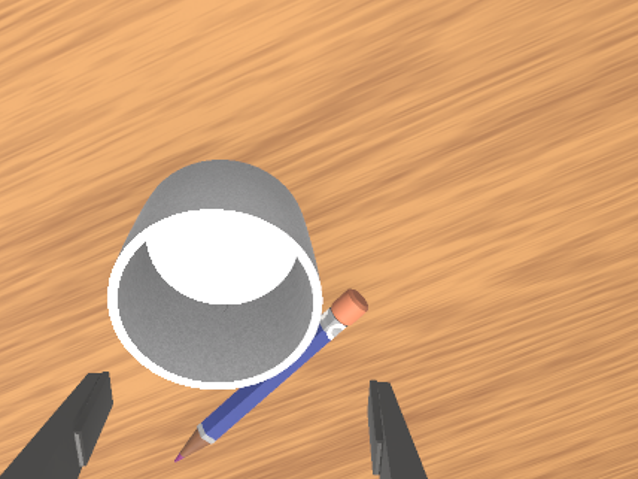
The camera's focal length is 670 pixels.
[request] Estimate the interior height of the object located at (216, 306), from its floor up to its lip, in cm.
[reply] 3.5
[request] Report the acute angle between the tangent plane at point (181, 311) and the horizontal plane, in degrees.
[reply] 86
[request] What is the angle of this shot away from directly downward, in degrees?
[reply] 27
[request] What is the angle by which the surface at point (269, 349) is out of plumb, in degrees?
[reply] 2
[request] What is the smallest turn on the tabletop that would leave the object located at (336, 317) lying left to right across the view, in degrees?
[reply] 45
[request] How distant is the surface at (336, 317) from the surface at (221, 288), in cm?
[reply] 3.5
